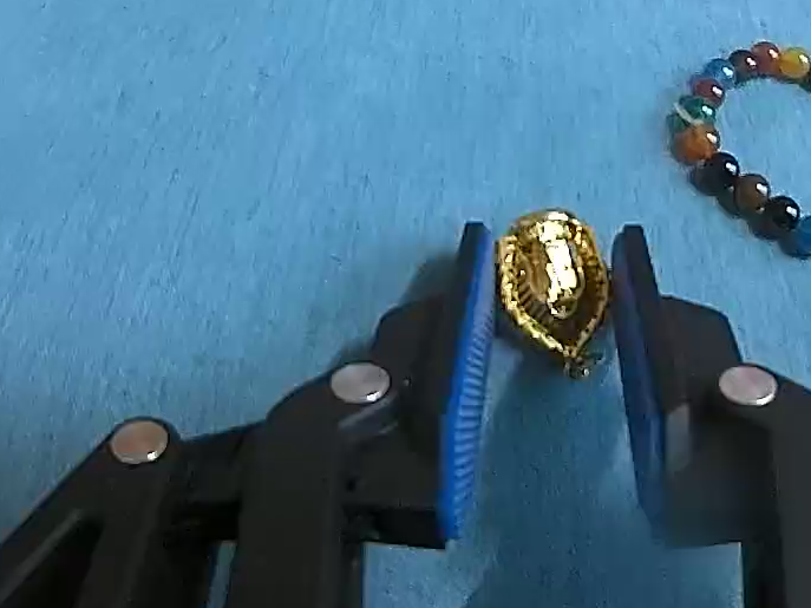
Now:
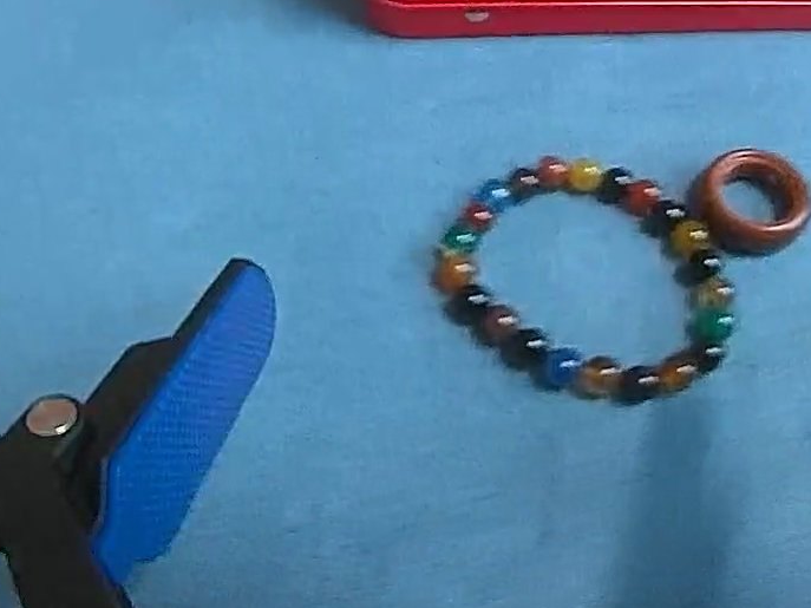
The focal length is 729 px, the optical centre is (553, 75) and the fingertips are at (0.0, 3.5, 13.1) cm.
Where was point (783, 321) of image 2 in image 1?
out of view
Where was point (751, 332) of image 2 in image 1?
out of view
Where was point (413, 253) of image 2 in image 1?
[648, 126]
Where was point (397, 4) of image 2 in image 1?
out of view
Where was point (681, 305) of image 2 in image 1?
out of view
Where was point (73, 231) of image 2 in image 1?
[250, 99]
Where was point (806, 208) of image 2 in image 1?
out of view
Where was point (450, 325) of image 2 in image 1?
[697, 194]
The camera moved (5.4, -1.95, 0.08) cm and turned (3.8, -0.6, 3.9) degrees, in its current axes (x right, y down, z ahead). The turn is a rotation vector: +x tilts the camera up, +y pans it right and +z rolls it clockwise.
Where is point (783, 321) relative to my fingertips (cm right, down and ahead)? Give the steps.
Same point in image 1: out of view, so can't triangulate
Estimated depth ≈ 14.8 cm
Right of the camera ≈ 5.1 cm
Down from the camera ≈ 5.4 cm
Offset = (right, down, depth) - fingertips = (5.1, 5.4, 14.8) - (0.0, 3.5, 13.1) = (5.1, 1.9, 1.7) cm
Would closing now pinch that exact spot? no
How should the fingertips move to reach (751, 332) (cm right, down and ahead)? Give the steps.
Same point in image 1: out of view, so can't triangulate
Estimated depth ≈ 14.6 cm
Right of the camera ≈ 4.3 cm
Down from the camera ≈ 5.5 cm
Offset = (right, down, depth) - fingertips = (4.3, 5.5, 14.6) - (0.0, 3.5, 13.1) = (4.3, 2.0, 1.5) cm
Would closing now pinch that exact spot? no
